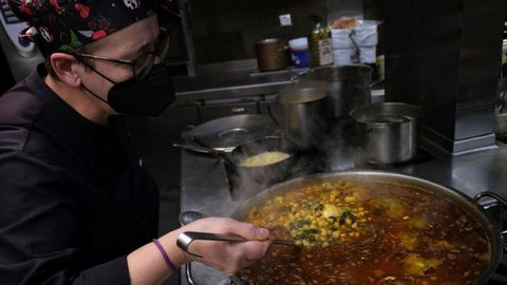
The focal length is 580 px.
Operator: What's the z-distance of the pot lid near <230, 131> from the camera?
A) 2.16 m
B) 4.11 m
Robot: A
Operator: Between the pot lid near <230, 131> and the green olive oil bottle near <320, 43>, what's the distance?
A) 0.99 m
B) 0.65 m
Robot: A
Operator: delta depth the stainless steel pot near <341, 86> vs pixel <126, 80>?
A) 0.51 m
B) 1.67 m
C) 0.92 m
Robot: A
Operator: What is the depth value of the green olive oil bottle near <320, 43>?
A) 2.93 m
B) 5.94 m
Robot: A
